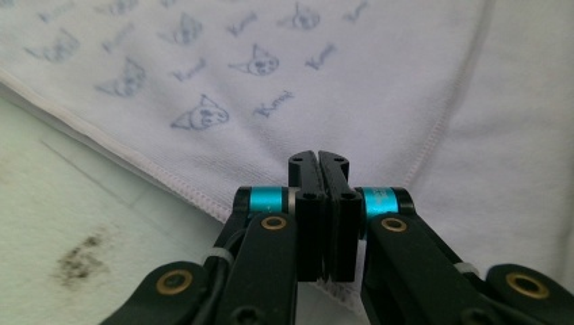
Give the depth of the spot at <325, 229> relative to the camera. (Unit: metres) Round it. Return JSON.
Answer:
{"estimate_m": 0.09}
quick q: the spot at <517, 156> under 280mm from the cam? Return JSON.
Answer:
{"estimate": true}
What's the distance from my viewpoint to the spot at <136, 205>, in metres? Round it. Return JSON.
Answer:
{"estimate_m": 0.14}
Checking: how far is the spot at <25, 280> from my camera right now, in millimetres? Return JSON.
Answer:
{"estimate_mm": 123}
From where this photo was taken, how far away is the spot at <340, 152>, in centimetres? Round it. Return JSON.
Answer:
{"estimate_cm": 16}
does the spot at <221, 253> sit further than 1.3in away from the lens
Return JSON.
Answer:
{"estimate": true}
